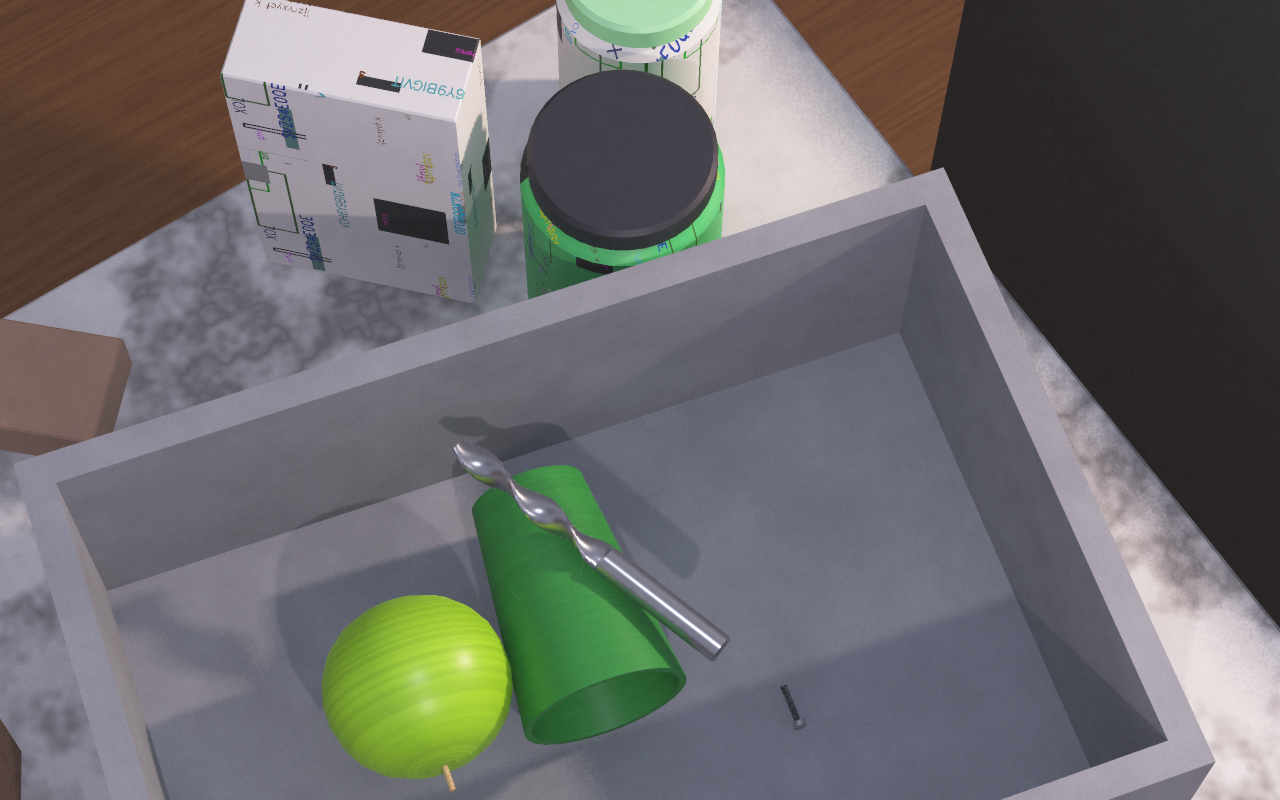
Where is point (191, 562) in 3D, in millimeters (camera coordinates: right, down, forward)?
(-187, 68, 1184)

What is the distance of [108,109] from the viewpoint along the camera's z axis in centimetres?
227.3

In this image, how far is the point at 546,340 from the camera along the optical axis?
3.650 feet

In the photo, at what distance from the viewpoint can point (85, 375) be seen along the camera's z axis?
3.916 ft

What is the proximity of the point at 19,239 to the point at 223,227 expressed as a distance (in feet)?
3.342

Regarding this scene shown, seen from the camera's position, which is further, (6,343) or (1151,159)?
(1151,159)

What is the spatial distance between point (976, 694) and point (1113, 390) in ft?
1.917

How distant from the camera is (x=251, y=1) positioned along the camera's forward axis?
1.114 metres

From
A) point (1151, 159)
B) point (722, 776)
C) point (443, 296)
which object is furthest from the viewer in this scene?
point (1151, 159)

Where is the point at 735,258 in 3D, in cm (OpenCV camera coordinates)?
(3.7, -5.5, 111.3)

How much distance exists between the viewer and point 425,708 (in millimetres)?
1083

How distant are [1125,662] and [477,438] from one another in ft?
0.938

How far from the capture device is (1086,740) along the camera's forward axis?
1.143 metres

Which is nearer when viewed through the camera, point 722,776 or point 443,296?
point 722,776

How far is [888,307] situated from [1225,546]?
22.11 inches

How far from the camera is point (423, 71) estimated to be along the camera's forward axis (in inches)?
43.37

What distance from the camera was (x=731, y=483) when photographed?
3.939 feet

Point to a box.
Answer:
(363, 146)
